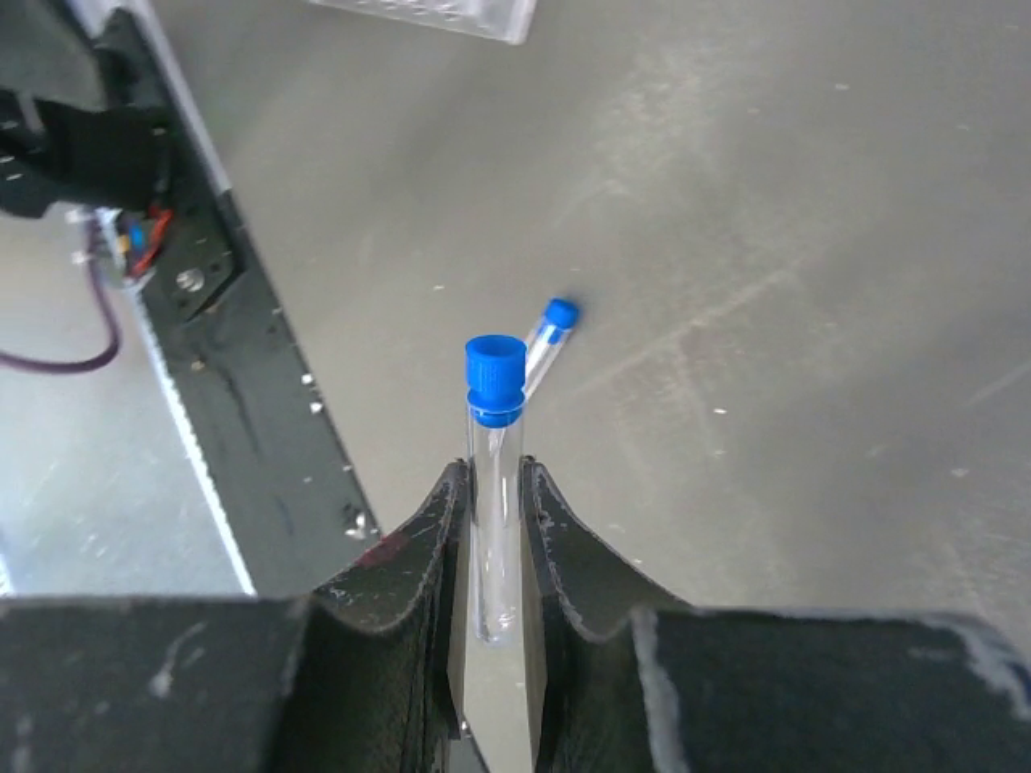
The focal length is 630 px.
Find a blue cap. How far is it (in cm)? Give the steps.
Position in the image: (495, 358)
Edge pixels: (496, 335), (496, 427)
Size in the image = 427 - 335 = 92 px
Actual size: about 1.9 cm
Distance from the camera = focal length * actual size / size in the image = 630 * 1.9 / 92 = 13.0 cm
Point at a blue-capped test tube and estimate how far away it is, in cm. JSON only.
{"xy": [545, 342], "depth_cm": 27.2}
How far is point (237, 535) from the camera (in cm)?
39.7
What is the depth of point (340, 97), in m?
0.321
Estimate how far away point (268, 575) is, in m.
0.386
